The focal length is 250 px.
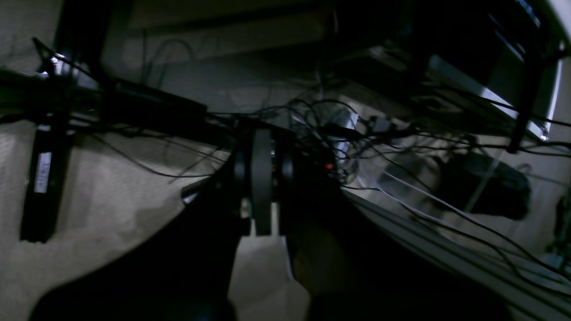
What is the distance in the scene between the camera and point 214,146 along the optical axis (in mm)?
749

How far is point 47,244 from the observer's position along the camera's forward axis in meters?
0.618

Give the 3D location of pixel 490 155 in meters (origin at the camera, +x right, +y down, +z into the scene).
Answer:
(0.753, -0.019, 0.914)

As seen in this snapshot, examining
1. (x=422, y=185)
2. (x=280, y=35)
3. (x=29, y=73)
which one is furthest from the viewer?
(x=422, y=185)

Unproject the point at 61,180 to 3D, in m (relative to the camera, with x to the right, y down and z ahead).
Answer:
(-0.551, 0.049, 0.600)

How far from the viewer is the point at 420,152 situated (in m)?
1.012

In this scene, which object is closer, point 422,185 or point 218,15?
point 218,15

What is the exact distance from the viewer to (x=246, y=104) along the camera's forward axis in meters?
0.770

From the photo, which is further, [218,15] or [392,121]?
[392,121]

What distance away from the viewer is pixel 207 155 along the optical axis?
0.753 metres

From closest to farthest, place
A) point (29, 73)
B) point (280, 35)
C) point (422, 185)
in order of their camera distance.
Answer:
point (29, 73)
point (280, 35)
point (422, 185)

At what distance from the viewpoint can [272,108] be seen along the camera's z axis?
0.807 m

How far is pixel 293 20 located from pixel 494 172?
88.1 cm

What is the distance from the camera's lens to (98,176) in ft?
2.099

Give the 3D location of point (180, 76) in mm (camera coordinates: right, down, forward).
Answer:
(-289, -231, 683)

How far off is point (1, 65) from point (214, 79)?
45.6 cm

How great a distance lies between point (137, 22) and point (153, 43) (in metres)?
0.055

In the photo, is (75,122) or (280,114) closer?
(75,122)

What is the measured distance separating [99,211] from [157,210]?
0.141 m

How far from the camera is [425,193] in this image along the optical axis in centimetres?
107.3

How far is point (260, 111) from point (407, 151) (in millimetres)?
606

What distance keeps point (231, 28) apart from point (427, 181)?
0.949 m

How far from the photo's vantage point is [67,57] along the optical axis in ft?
1.853
